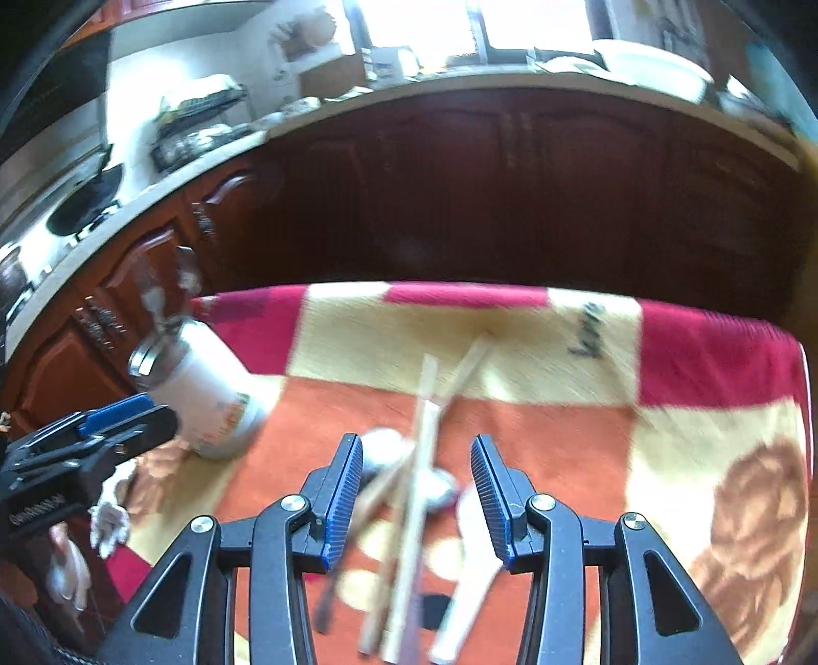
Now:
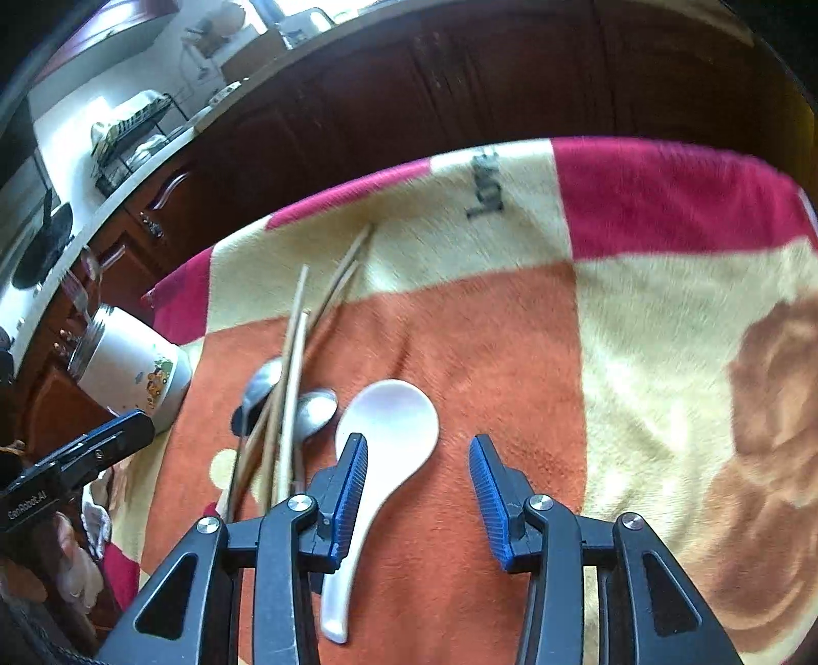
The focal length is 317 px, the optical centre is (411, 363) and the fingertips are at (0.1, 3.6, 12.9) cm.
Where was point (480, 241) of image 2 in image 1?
[577, 377]
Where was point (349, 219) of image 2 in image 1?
[471, 322]
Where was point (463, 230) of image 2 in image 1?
[566, 365]
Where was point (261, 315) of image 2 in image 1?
[366, 381]
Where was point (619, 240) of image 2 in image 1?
[667, 394]
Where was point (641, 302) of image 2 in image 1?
[671, 440]
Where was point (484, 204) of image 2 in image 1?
[586, 348]
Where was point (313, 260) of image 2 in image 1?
[430, 348]
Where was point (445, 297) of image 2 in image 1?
[547, 416]
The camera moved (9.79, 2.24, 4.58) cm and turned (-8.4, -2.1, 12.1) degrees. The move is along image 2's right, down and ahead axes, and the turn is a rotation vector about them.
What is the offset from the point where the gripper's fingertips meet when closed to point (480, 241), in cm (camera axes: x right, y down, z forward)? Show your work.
Match in image 1: (577, 377)
Lens distortion: too large to triangulate
Depth ≈ 17.8 cm
Right of the camera ≈ 4.2 cm
Down from the camera ≈ -7.4 cm
Offset = (right, down, depth) - fingertips = (4.2, -7.4, 17.8) - (0.1, 3.6, 12.9) = (4.1, -11.0, 4.9) cm
Between the fingers? no
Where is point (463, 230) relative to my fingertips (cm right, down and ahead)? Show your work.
Match in image 1: (566, 365)
Lens distortion: too large to triangulate
Depth ≈ 18.3 cm
Right of the camera ≈ 3.2 cm
Down from the camera ≈ -8.2 cm
Offset = (right, down, depth) - fingertips = (3.2, -8.2, 18.3) - (0.1, 3.6, 12.9) = (3.1, -11.8, 5.4) cm
Between the fingers? no
